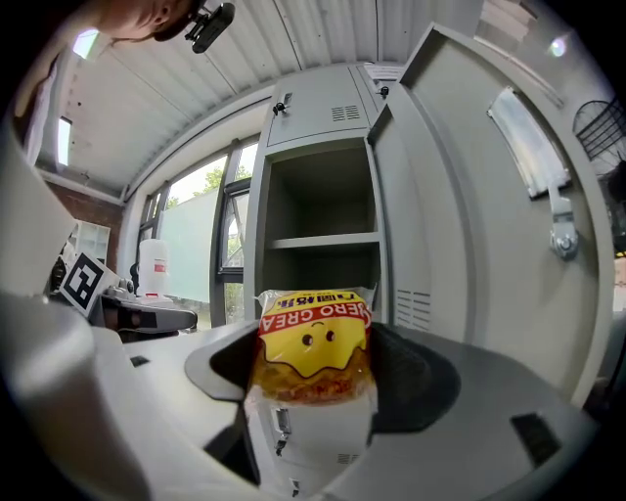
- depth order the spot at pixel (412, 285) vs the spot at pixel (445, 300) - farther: the spot at pixel (412, 285)
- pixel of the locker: (323, 215)
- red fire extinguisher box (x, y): red fire extinguisher box not found
